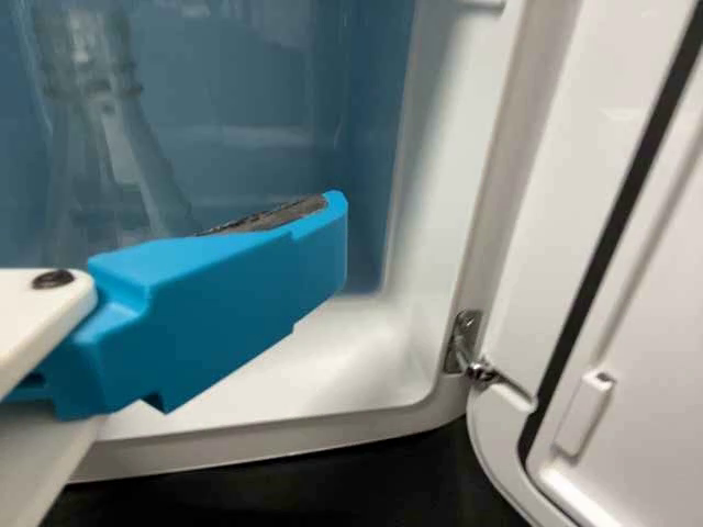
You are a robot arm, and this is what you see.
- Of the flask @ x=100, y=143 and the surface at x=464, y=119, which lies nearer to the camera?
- the surface at x=464, y=119
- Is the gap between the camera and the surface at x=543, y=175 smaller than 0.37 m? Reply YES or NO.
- YES
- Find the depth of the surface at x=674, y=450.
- 0.144 m
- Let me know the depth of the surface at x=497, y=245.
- 0.175 m
